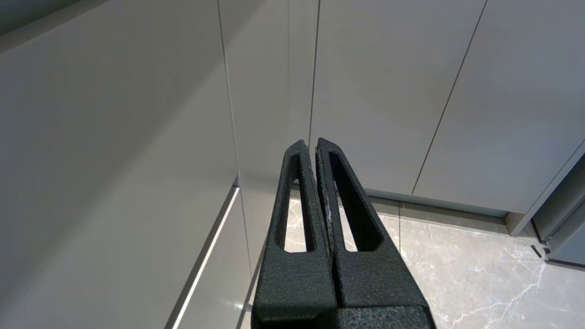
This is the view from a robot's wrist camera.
the surface at (353, 11) depth ... 681 millimeters
farthest of the surface at (459, 134) and the surface at (453, 255) ... the surface at (453, 255)
the surface at (516, 16) vs the surface at (424, 78) nearer ... the surface at (516, 16)
the surface at (400, 161) depth from viewpoint ... 916 millimeters
est. distance the surface at (459, 134) to the surface at (383, 13) ... 356 millimeters
